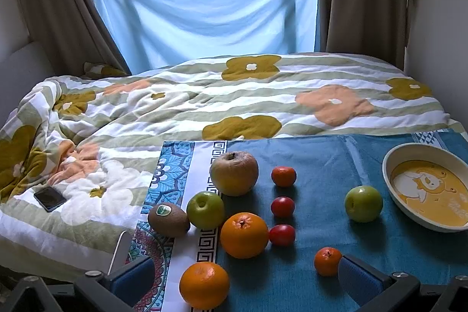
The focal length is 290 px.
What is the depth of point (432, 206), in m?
0.386
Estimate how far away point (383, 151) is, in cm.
49.5
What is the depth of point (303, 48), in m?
1.589
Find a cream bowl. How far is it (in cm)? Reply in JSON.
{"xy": [403, 153], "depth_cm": 45.2}
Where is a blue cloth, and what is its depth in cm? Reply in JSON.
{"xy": [165, 14], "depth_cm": 138.8}
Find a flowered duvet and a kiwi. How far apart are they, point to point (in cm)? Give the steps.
Flowered duvet: pixel (90, 139), depth: about 98.3 cm
Kiwi: pixel (169, 220), depth: about 38.0 cm
Difference across the image: about 56.0 cm
Depth difference = 98.3 - 38.0 = 60.3 cm
Total distance = sqrt(difference across the image^2 + depth difference^2) = sqrt(56.0^2 + 60.3^2) = 82.3 cm
